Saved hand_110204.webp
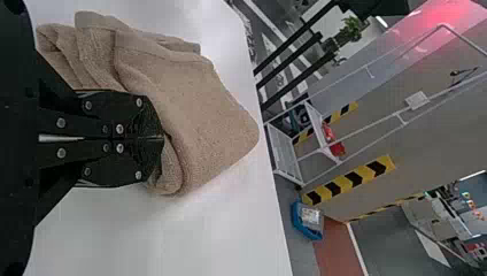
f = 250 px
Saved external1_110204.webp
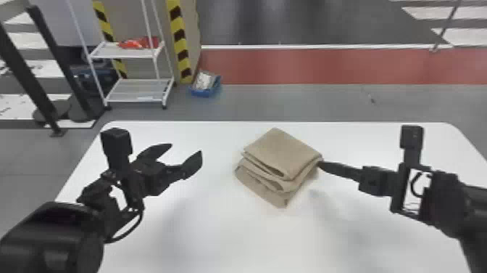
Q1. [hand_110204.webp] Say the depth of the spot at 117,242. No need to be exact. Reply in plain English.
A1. The spot at 117,242 sits about 0.2 m away.

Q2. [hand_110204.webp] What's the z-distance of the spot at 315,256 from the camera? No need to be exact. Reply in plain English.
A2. The spot at 315,256 sits about 1.9 m away.

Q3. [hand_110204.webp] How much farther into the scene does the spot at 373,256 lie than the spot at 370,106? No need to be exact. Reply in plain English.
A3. Around 0.7 m, I think.

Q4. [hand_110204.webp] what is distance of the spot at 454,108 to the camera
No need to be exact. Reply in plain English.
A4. Roughly 1.7 m.

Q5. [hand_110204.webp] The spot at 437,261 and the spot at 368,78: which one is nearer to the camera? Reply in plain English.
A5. The spot at 368,78 is in front.

